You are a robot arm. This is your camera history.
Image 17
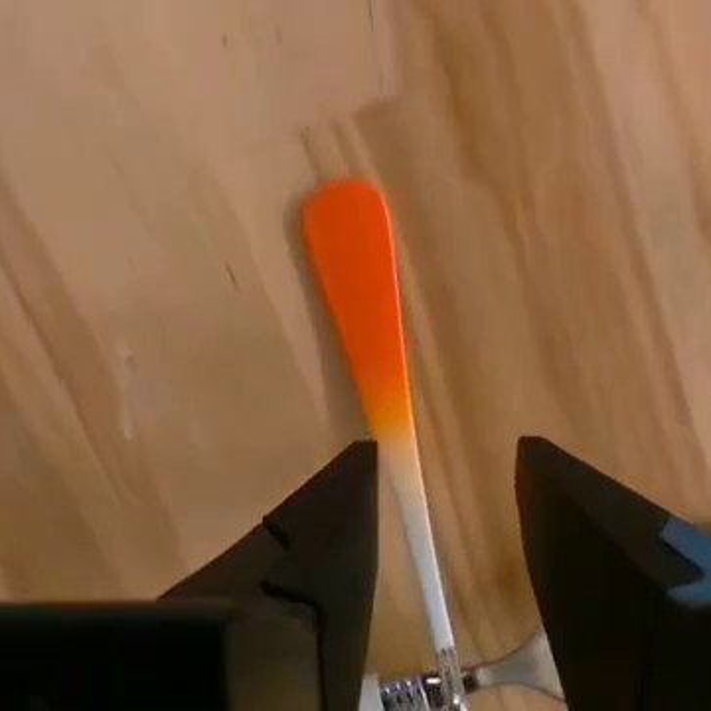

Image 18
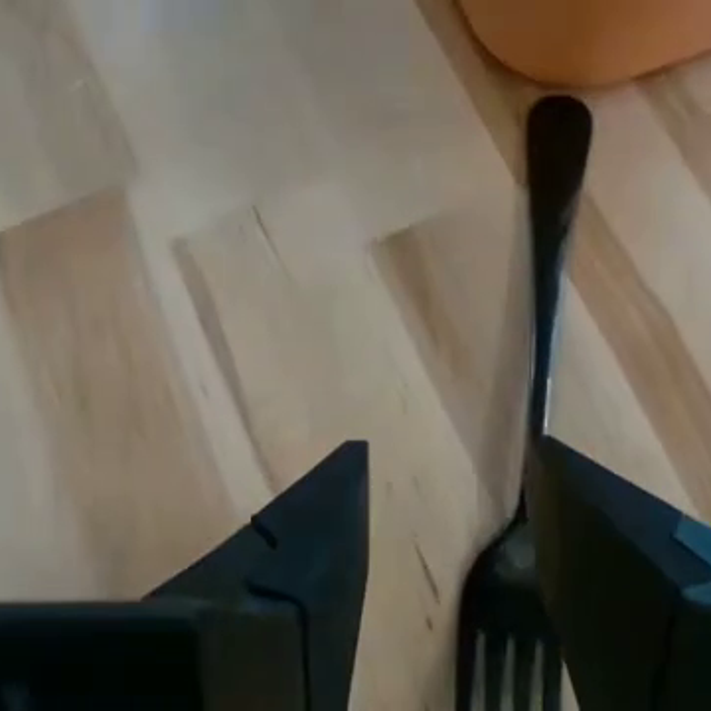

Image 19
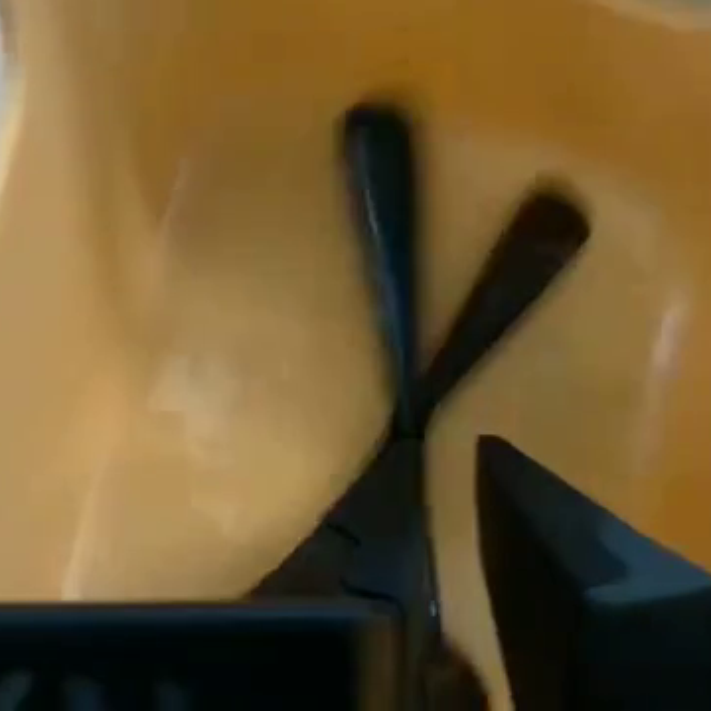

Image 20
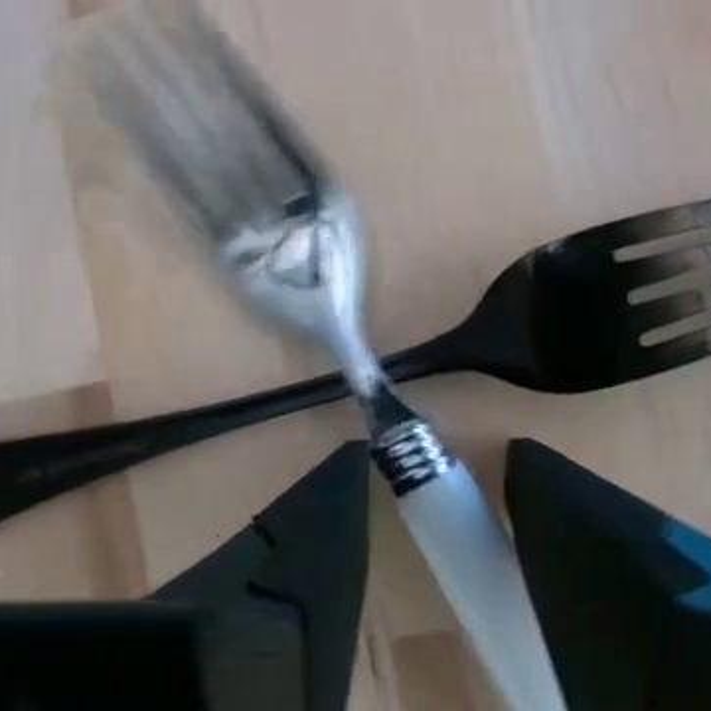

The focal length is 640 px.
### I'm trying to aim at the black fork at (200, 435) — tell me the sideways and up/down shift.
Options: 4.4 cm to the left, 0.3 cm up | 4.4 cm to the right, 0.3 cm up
4.4 cm to the left, 0.3 cm up

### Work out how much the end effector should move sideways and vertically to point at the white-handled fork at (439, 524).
0.3 cm to the left, 0.2 cm down

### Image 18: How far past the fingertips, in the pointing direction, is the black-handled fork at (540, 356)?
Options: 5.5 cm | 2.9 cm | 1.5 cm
5.5 cm

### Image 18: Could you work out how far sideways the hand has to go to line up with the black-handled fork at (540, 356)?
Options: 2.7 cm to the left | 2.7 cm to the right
2.7 cm to the right

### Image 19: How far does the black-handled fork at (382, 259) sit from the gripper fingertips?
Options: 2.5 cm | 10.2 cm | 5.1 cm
5.1 cm

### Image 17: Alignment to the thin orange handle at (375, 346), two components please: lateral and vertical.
1.3 cm to the left, 1.2 cm up

